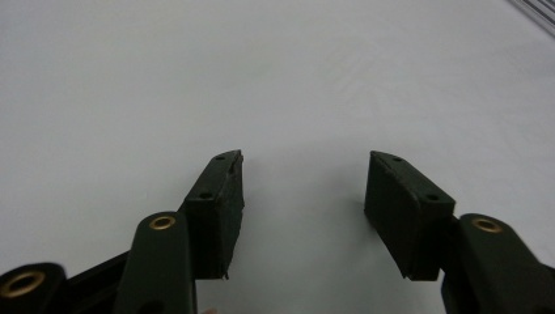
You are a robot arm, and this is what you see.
Comparing the spot at pixel x=242, y=97 with the spot at pixel x=259, y=164, the nearer to the camera is the spot at pixel x=259, y=164.
The distance between the camera and the spot at pixel x=297, y=288 comes out to 105 millimetres.
The depth of the spot at pixel x=21, y=93 is 160 millimetres.
The distance between the camera and the spot at pixel x=367, y=233 comes out to 115 millimetres.
The spot at pixel x=215, y=202 and the spot at pixel x=388, y=267 differ in depth, and the closer of them is the spot at pixel x=215, y=202.
